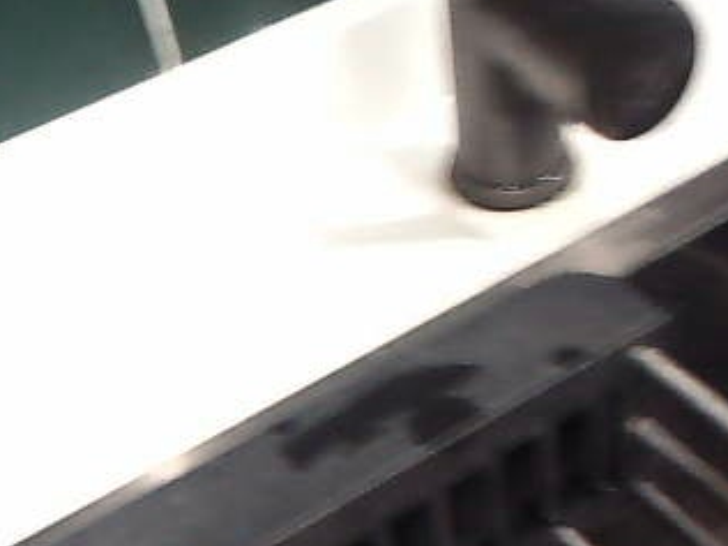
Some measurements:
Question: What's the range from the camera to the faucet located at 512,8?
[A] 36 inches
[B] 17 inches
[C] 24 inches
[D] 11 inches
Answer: D

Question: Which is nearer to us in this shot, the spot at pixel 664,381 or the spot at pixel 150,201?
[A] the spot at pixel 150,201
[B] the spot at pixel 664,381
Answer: B

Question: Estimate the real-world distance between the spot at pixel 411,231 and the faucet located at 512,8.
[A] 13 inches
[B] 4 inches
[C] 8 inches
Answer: B

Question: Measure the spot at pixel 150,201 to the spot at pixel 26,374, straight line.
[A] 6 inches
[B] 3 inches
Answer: B

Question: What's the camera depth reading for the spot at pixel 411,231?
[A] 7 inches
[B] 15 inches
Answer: B

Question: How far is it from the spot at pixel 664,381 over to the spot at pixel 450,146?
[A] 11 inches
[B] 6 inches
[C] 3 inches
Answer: B

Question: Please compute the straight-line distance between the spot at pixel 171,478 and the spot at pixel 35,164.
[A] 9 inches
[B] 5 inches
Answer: B

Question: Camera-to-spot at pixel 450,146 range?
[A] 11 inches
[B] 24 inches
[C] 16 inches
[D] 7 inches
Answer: C

